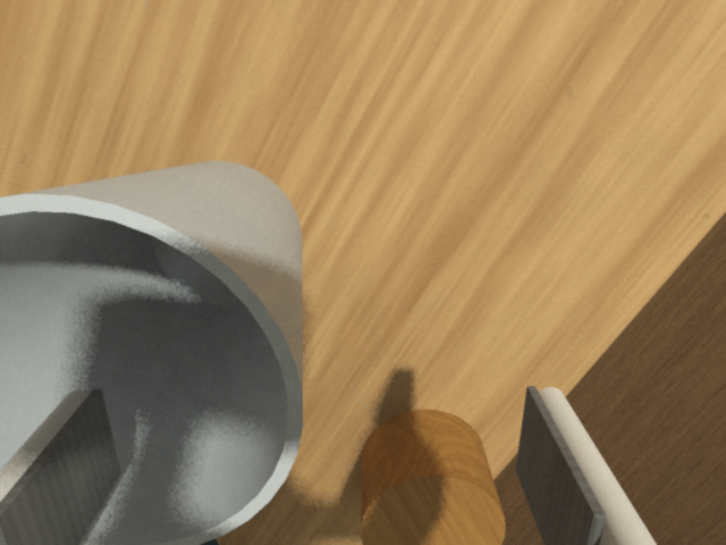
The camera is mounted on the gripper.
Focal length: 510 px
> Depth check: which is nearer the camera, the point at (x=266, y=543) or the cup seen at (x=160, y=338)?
the cup seen at (x=160, y=338)
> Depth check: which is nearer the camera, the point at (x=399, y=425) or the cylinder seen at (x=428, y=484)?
the cylinder seen at (x=428, y=484)
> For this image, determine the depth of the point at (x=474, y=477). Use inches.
7.6 in
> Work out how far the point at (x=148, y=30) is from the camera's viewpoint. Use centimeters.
16.8 cm
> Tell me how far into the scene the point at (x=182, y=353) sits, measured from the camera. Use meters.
0.174 m
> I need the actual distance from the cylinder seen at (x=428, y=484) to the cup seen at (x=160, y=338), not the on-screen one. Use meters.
0.110 m
